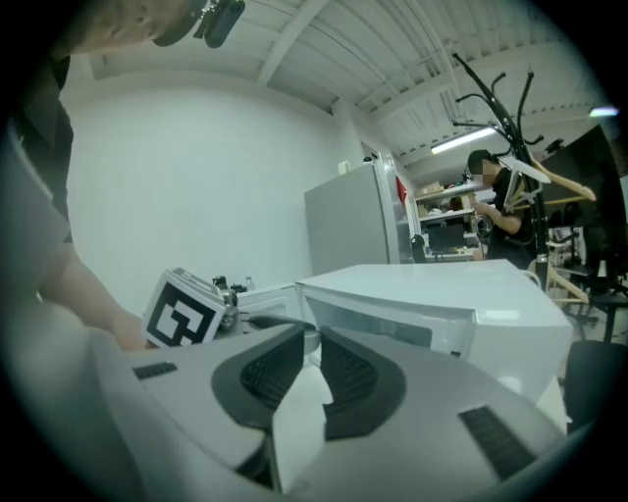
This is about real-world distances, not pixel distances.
A straight line from the spot at pixel (239, 278) to the spot at pixel (266, 212) would be 444 millimetres long.
The distance from the camera to the spot at pixel (239, 278) is 786 millimetres.
The estimated depth of the spot at pixel (266, 212) from the camera is 912 millimetres.
distance from the spot at pixel (222, 236) to the spot at pixel (347, 198) is roughly 720 millimetres
The spot at pixel (222, 236) lies at roughly 749 millimetres from the camera.
